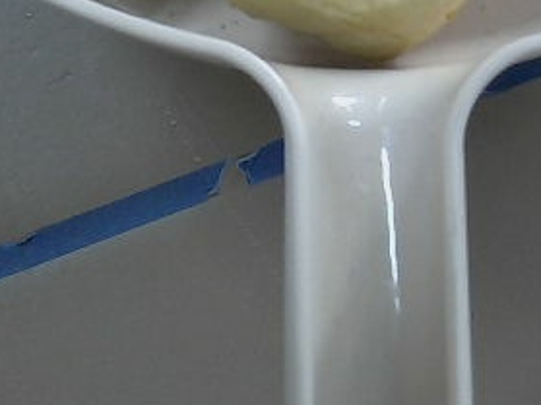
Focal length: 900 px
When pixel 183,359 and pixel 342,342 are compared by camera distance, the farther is pixel 183,359.
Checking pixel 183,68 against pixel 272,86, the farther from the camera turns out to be pixel 183,68.
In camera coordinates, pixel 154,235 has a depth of 27.1cm.
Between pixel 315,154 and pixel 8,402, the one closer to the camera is pixel 315,154.
